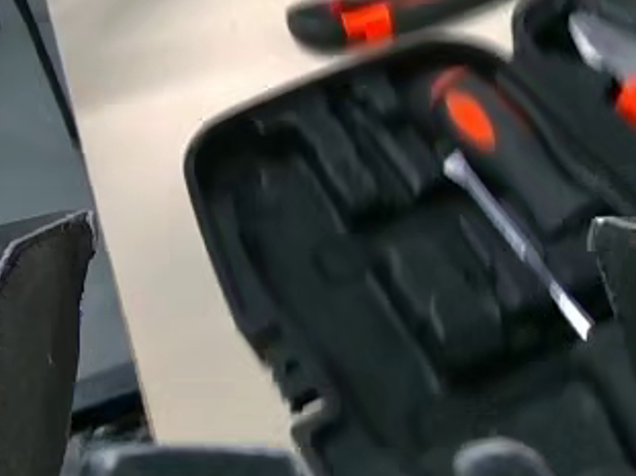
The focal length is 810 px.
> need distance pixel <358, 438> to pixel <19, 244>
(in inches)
6.8 inches.
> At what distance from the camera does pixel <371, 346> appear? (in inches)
10.7 inches.
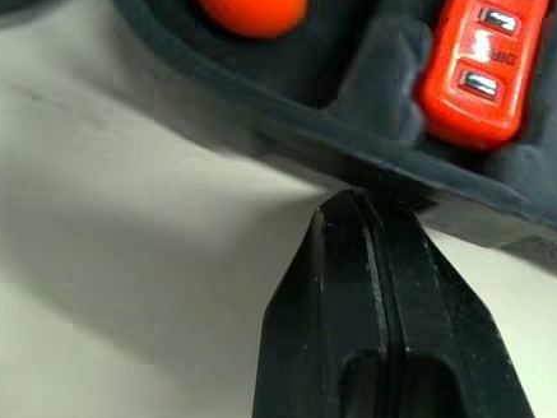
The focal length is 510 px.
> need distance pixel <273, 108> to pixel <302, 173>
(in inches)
1.1 inches.
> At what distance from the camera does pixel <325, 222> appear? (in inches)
3.0 inches.
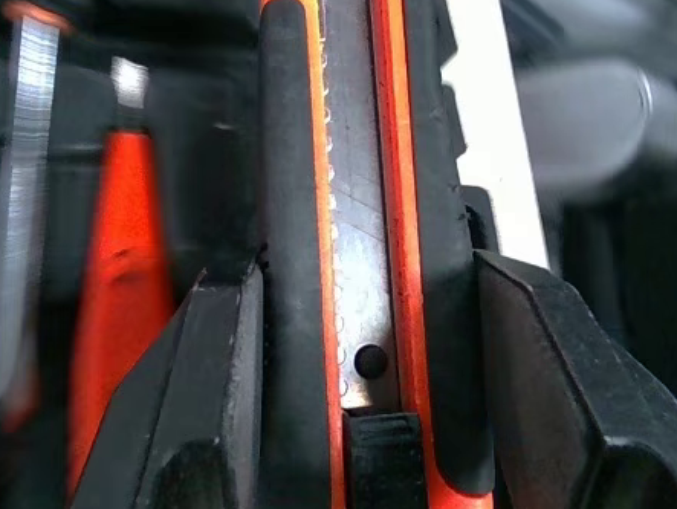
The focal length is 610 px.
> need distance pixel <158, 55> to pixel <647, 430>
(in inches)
5.0 inches.
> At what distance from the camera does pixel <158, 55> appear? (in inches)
5.5 inches.
